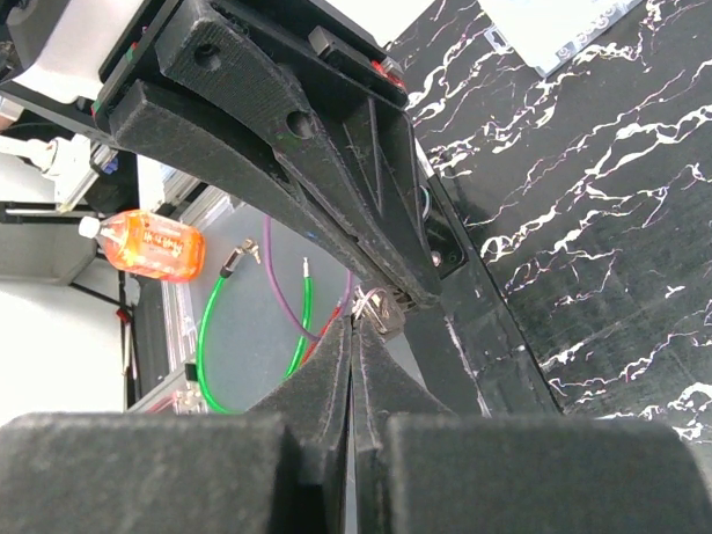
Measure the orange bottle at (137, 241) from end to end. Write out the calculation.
Actual span ≈ 20.6 cm
Edges: (80, 222), (203, 263)
Apparent span = √((203 − 80)² + (263 − 222)²) = 130 px
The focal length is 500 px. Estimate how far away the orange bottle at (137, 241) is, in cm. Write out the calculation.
Depth = focal length × actual span ÷ apparent span = 500 × 20.6 ÷ 130 = 79.2 cm
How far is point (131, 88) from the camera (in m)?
0.150
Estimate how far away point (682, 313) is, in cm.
41.0
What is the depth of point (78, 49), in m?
0.146
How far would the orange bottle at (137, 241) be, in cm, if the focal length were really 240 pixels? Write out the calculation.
Depth = focal length × actual span ÷ apparent span = 240 × 20.6 ÷ 130 = 38.0 cm
